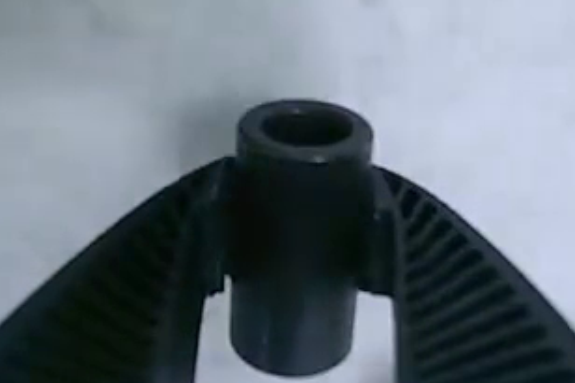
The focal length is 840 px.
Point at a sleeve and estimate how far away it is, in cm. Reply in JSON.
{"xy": [295, 264], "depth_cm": 11.5}
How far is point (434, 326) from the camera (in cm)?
9.3
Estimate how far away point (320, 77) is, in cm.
13.9
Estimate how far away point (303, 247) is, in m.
0.114
